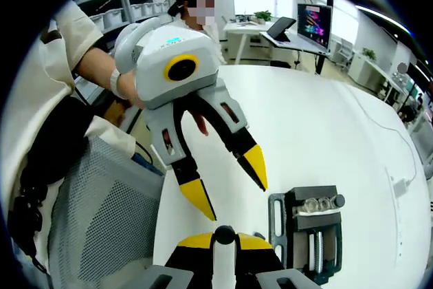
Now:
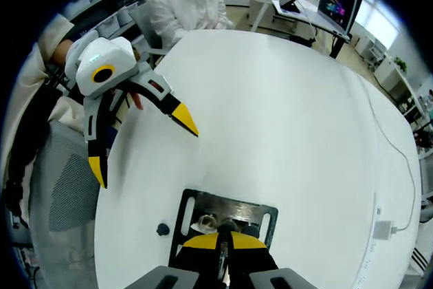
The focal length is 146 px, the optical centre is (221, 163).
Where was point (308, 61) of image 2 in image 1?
[307, 83]
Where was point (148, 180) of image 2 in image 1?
[227, 198]
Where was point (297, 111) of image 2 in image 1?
[318, 123]
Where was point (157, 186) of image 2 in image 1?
[239, 201]
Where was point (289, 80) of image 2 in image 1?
[302, 101]
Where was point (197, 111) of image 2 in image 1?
[252, 134]
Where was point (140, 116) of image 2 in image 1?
[195, 143]
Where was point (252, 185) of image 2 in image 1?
[313, 179]
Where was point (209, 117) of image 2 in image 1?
[264, 137]
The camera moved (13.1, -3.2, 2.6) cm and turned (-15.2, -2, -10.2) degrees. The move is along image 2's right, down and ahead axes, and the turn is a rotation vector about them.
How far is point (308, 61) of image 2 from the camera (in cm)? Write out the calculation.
Match in image 1: (307, 83)
Lens distortion: too large to triangulate
Depth by eye: about 28.2 cm
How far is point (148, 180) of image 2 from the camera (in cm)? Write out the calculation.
Match in image 1: (227, 198)
Lens distortion: too large to triangulate
Depth by eye: about 21.1 cm
